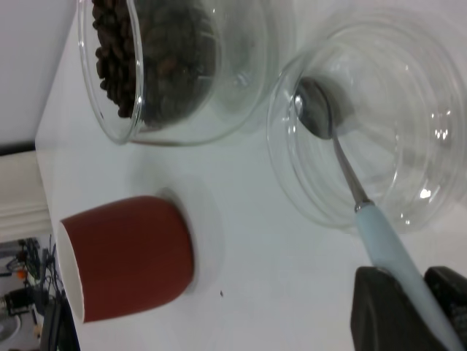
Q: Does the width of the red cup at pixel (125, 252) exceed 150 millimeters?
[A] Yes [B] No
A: B
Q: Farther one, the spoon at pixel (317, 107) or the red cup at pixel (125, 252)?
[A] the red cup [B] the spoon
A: A
